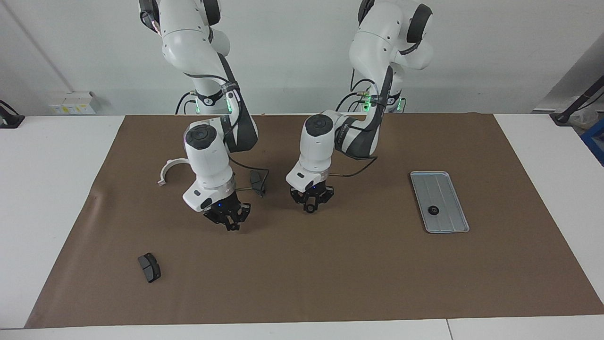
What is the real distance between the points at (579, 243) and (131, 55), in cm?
220.6
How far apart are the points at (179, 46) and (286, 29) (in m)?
1.036
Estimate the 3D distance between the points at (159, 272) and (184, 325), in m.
0.172
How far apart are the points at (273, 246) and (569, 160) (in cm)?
119.6
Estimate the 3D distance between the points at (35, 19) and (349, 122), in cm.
176.2
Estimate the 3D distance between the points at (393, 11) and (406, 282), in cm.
74.6
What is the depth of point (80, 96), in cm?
184.8
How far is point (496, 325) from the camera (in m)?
0.788
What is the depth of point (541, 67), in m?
1.858
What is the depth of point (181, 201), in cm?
98.7
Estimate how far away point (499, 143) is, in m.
1.172
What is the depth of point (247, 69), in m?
1.772
